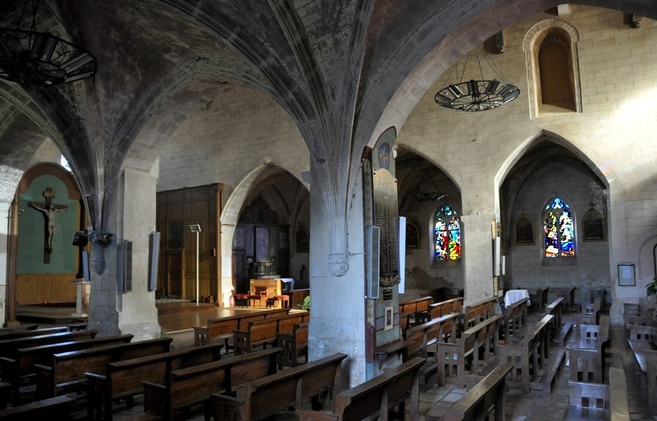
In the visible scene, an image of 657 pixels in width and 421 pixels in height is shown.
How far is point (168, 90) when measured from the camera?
327 inches

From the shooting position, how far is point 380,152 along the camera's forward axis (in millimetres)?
6516

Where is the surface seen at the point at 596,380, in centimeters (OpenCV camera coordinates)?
(276, 175, 523)

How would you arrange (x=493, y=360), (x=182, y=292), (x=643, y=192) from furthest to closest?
(x=182, y=292) → (x=643, y=192) → (x=493, y=360)

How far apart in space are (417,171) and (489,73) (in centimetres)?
679

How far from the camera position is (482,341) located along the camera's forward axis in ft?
24.7

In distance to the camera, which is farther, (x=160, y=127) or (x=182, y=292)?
(x=182, y=292)

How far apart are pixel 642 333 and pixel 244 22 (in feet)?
22.9

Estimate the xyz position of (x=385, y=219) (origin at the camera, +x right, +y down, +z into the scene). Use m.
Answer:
(0.73, 0.12, 6.55)

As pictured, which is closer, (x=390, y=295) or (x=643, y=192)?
(x=390, y=295)

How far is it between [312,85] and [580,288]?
15.4 m

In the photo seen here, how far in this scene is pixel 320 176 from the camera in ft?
21.0

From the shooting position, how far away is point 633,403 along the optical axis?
17.8 feet

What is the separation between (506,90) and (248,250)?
12424 millimetres

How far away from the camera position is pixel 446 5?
5.58 m

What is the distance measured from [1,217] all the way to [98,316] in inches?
186

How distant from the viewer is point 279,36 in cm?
629

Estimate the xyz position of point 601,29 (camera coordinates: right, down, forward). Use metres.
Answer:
(6.66, -4.41, 12.35)

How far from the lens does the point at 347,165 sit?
6258mm

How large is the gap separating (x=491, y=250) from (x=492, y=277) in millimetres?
689

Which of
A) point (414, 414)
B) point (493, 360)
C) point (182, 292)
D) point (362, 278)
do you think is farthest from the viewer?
point (182, 292)

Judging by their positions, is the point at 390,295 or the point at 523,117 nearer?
the point at 390,295

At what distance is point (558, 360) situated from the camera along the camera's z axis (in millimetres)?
7207
